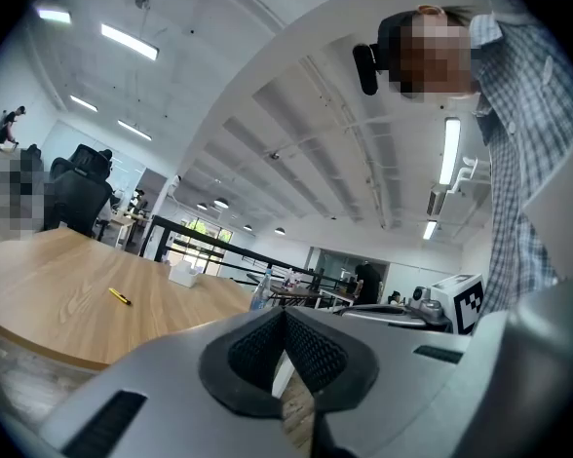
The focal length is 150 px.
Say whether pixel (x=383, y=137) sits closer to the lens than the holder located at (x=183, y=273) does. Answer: No
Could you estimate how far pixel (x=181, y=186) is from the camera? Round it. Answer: 6.0 m
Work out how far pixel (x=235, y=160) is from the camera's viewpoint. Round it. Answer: 4.7 m
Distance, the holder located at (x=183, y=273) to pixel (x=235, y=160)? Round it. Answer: 5.0 m
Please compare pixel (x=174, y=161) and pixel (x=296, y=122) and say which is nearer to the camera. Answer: Pixel (x=296, y=122)
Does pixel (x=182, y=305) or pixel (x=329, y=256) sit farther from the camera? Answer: Pixel (x=329, y=256)
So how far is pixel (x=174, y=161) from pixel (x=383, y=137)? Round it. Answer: 6.6 m
